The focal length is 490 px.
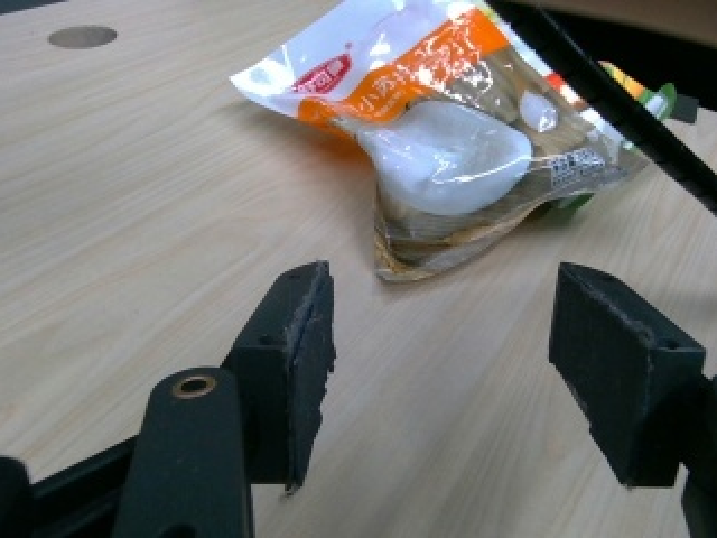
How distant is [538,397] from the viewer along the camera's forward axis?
18.8 cm

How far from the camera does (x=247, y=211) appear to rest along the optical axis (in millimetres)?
264

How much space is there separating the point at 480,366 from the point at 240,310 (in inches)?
4.16

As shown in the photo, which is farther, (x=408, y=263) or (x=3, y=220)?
(x=3, y=220)

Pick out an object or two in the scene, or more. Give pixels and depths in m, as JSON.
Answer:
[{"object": "orange-and-white food packet", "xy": [442, 144], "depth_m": 0.254}]

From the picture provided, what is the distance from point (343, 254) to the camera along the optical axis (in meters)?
0.243

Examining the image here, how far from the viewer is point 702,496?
2.53 inches

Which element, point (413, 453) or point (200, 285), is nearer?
point (413, 453)

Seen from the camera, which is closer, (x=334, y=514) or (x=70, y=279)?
(x=334, y=514)

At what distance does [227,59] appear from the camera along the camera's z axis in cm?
39.1

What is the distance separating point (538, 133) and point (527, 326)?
0.110m

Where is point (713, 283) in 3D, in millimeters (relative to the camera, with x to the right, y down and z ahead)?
(183, 8, 233)

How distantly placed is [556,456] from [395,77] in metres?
0.225

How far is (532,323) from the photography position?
214mm

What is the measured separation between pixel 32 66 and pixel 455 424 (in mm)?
391

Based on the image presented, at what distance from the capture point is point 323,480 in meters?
0.167

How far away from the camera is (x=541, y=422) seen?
181 mm

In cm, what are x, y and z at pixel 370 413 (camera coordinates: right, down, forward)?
(0.5, 5.5, 18.4)
